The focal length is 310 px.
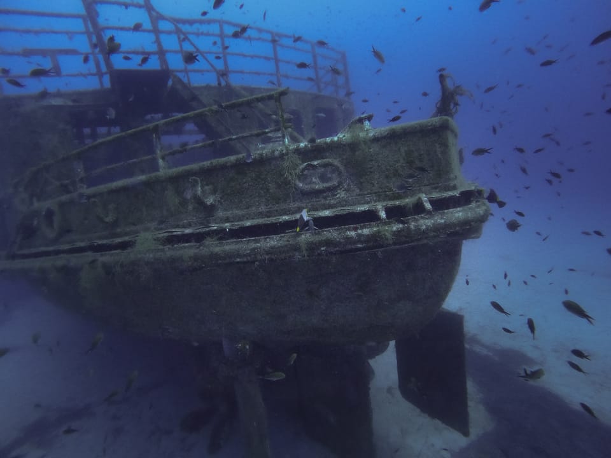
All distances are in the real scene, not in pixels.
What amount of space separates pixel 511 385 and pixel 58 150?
12.5 metres

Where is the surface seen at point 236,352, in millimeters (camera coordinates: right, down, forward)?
(-870, 1560, 3863)

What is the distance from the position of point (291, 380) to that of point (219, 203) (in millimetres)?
2904

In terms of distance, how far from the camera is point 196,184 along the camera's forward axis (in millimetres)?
3650

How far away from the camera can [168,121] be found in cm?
386

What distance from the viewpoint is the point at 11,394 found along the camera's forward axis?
6234 millimetres

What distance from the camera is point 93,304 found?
4641 millimetres

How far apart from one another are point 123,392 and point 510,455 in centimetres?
689

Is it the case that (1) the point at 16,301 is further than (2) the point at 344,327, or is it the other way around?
(1) the point at 16,301

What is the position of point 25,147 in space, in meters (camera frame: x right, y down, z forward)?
(-7.57, -2.21, 8.27)

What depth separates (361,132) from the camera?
3.41m

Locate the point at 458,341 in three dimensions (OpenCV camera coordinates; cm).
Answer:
(231, 171, 463)

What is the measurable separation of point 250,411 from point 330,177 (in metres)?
3.21

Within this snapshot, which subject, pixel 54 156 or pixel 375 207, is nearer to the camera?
pixel 375 207

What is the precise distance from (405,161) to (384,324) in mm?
1875

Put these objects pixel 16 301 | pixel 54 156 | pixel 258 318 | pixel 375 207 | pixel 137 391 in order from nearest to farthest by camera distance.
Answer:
1. pixel 375 207
2. pixel 258 318
3. pixel 137 391
4. pixel 54 156
5. pixel 16 301

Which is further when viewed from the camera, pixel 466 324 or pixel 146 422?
pixel 466 324

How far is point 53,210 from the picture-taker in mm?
5281

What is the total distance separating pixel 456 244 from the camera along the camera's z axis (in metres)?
3.12

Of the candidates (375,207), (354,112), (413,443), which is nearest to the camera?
(375,207)

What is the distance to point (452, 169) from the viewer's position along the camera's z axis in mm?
3275

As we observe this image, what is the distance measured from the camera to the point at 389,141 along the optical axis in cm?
335

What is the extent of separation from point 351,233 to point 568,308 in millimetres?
3322
